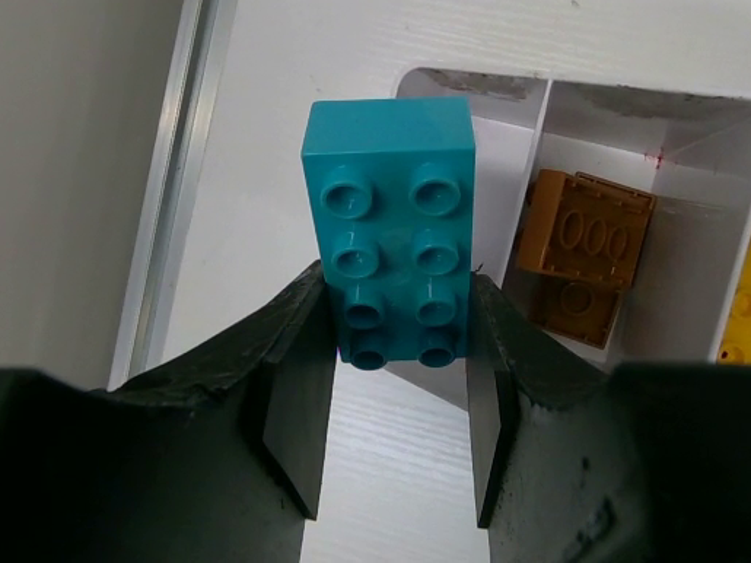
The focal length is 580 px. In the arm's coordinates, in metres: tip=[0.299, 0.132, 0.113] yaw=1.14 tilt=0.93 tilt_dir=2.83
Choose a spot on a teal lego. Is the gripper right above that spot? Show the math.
Teal lego: at (388, 162)
Where the gripper would land: (402, 282)
Offset right in the picture: about 0.007 m (measured in the arm's xy plane; from this camera angle, the point appears left of the landing spot)
Offset up in the picture: about 0.025 m
Picture right, in the arm's axes = (cos(yaw), sin(yaw)) = (cos(1.14), sin(1.14)) = (0.418, 0.909)
Picture up, in the arm's axes = (-sin(yaw), cos(yaw)) = (-0.909, 0.418)
Move = offset right * picture right + offset up * picture up = 0.007 * (0.418, 0.909) + 0.025 * (-0.909, 0.418) = (-0.020, 0.017) m
Target = tip + move = (0.299, 0.132) + (-0.020, 0.017) = (0.279, 0.149) m
Distance to move = sqrt((-0.020)^2 + 0.017^2) = 0.026 m
Lined up (within 0.02 m)? 0.026 >= 0.02, so no
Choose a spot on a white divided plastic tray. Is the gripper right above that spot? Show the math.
White divided plastic tray: at (725, 162)
Where the gripper would land: (402, 282)
Offset right in the picture: about 0.082 m
Offset up in the picture: about 0.032 m
Picture right, in the arm's axes = (cos(yaw), sin(yaw)) = (cos(1.14), sin(1.14)) = (0.418, 0.909)
Picture up, in the arm's axes = (-sin(yaw), cos(yaw)) = (-0.909, 0.418)
Move = offset right * picture right + offset up * picture up = 0.082 * (0.418, 0.909) + 0.032 * (-0.909, 0.418) = (0.005, 0.088) m
Target = tip + move = (0.299, 0.132) + (0.005, 0.088) = (0.304, 0.220) m
Distance to move = sqrt(0.005^2 + 0.088^2) = 0.088 m
Lined up (within 0.02 m)? 0.088 >= 0.02, so no
